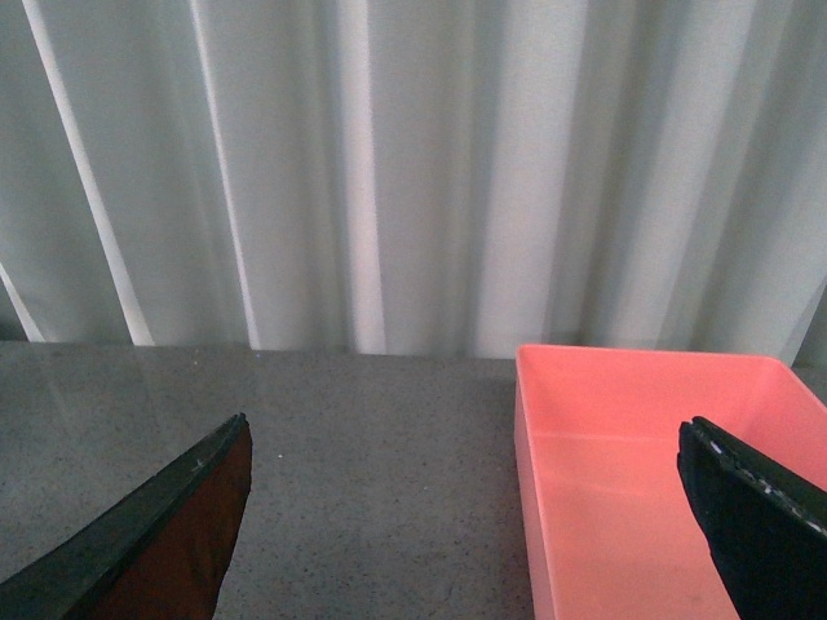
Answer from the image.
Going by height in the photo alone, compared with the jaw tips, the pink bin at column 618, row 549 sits lower.
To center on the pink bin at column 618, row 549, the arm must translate right.
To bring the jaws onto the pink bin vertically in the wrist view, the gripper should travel 307 mm down.
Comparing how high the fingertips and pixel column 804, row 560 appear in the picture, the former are higher.
